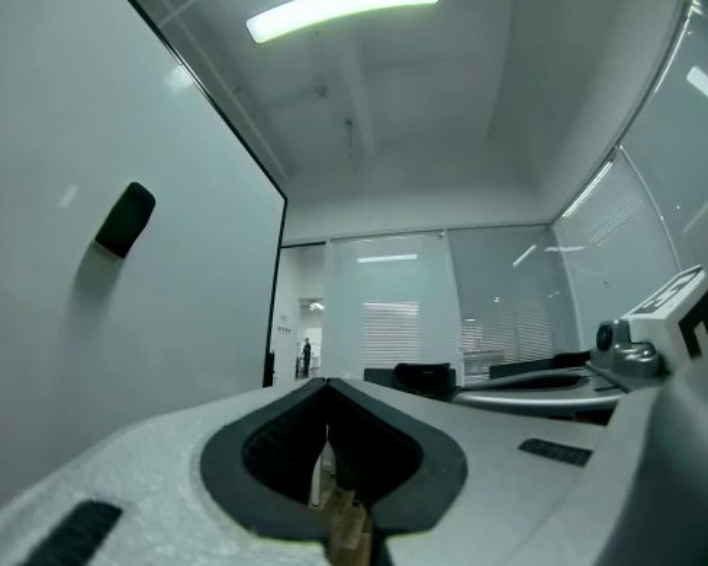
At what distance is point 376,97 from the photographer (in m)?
1.899

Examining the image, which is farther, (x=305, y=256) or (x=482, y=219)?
(x=305, y=256)

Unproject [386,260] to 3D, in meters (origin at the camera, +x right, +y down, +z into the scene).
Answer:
(0.342, -0.233, 2.278)

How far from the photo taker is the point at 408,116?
6.964ft

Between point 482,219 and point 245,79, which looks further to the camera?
point 482,219

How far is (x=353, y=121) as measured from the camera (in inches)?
83.63

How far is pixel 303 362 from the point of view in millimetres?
2666

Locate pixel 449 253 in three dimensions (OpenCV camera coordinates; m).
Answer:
(0.972, -0.296, 2.173)

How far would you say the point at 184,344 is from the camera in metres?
0.329

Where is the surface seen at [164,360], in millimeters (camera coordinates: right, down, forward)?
(-316, 138, 281)

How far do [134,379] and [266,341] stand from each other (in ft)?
1.311

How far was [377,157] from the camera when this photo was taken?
8.682 feet

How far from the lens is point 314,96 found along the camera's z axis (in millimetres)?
1803

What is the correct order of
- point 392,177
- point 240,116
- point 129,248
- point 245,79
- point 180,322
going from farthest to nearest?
point 392,177 → point 240,116 → point 245,79 → point 180,322 → point 129,248

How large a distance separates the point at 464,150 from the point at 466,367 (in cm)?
256.1

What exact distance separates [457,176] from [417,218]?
785 mm

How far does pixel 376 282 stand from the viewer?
2.239 m

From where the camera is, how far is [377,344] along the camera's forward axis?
2078 millimetres

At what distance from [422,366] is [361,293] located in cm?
120.7

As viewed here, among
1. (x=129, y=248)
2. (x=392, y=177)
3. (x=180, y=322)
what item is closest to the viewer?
(x=129, y=248)

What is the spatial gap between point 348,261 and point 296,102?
72.14 inches

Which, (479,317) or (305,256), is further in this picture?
(305,256)

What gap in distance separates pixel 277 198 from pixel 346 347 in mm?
1706
